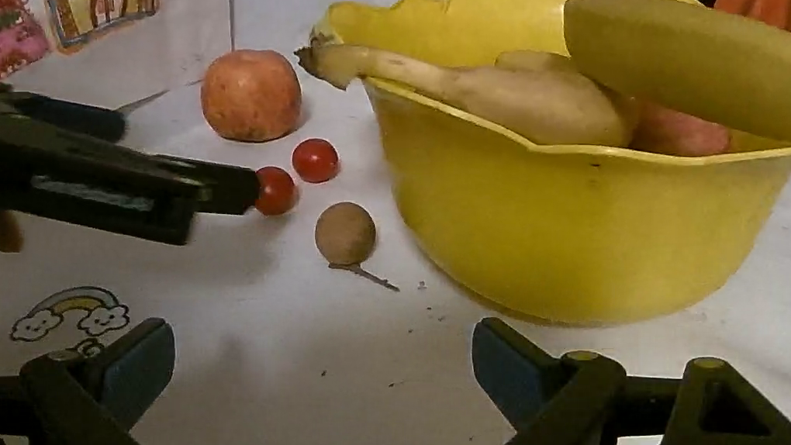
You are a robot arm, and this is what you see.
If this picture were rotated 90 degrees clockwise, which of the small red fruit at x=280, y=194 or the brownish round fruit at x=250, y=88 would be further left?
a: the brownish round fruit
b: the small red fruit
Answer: b: the small red fruit
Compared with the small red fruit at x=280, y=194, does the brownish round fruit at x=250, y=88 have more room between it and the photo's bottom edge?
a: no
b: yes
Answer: b: yes
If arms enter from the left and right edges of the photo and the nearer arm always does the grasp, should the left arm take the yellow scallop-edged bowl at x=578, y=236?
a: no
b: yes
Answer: a: no
